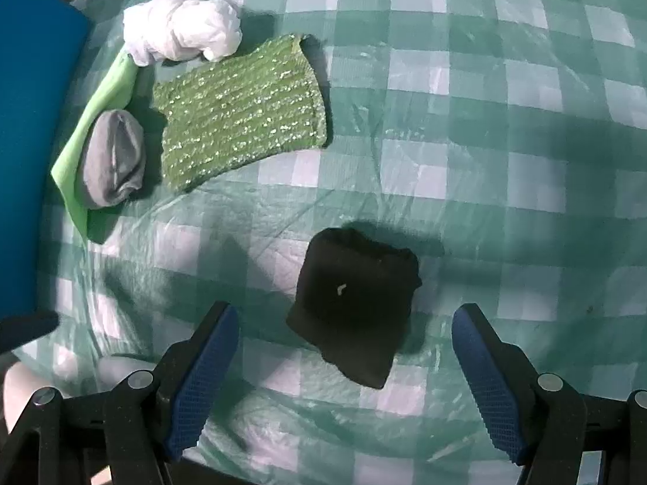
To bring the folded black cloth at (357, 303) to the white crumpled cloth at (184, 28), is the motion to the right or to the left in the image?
left
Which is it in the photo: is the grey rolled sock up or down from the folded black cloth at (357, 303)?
up
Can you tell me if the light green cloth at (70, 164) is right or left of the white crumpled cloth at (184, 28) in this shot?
left
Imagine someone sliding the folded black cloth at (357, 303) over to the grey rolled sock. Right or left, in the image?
left
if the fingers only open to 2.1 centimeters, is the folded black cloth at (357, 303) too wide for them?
Yes.
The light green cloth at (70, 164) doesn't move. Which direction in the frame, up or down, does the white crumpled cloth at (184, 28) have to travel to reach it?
down
